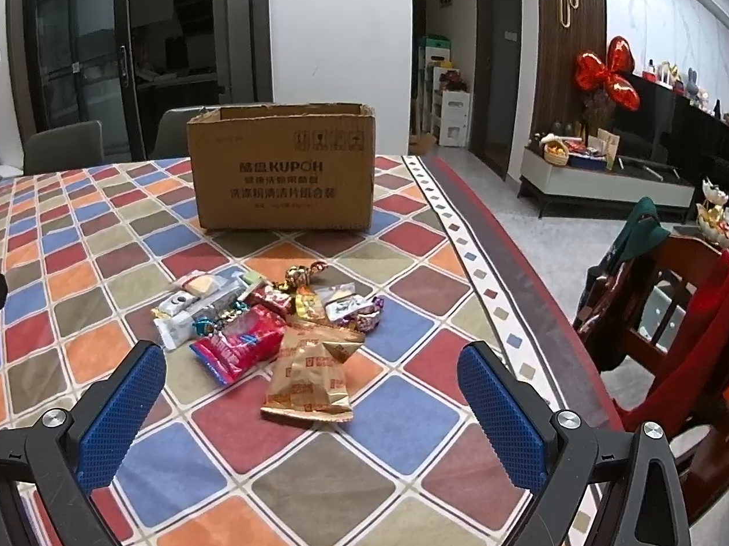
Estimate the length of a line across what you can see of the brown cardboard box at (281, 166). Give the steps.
True size ≈ 22.6 cm
Edges: (192, 166), (374, 166)
Size in pixels = 374 − 192 = 182 px
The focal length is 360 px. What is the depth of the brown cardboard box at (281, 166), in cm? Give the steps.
Distance from the camera = focal length × true size ÷ size in pixels = 360 × 22.6 ÷ 182 = 44.7 cm
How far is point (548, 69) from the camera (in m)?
1.859
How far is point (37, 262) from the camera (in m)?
0.413
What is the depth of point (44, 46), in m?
1.361
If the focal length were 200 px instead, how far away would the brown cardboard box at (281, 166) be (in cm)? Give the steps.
Distance from the camera = focal length × true size ÷ size in pixels = 200 × 22.6 ÷ 182 = 24.8 cm
